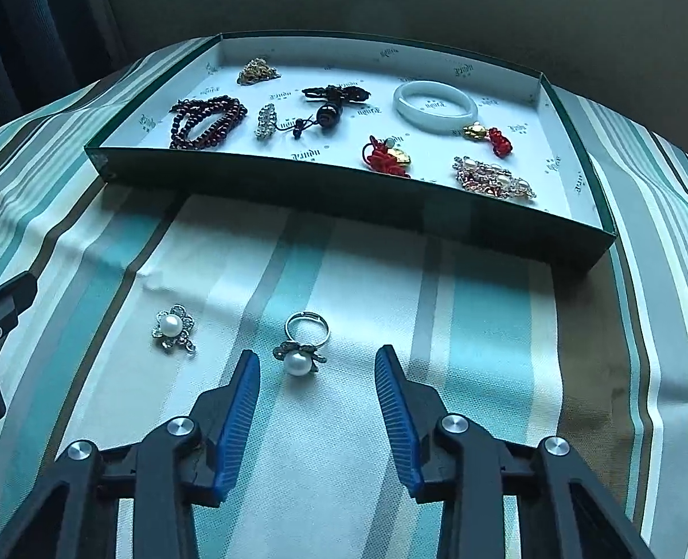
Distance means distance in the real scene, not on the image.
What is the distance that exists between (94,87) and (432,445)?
618 millimetres

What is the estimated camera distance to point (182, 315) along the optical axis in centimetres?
15.3

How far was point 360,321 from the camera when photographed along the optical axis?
6.19 inches

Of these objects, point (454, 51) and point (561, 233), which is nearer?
point (561, 233)

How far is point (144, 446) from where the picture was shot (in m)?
0.064

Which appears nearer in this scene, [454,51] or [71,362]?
[71,362]

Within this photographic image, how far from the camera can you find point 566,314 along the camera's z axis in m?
0.159

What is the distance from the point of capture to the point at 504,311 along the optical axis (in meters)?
0.161

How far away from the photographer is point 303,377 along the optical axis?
14.3 centimetres

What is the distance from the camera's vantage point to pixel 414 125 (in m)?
0.244

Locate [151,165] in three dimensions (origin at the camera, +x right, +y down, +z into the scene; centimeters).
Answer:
(-11.8, -7.0, 18.5)

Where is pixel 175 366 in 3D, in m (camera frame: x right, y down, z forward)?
(-0.075, 0.040, 0.142)

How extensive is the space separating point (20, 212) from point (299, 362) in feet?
0.892

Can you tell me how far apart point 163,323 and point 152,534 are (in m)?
0.118

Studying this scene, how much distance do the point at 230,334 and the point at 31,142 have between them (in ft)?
1.236

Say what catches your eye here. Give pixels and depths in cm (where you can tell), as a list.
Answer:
- striped tabletop (485, 335): 15.4 cm
- pearl ring (303, 344)

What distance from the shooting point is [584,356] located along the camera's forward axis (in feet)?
0.478

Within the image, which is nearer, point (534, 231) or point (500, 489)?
point (500, 489)
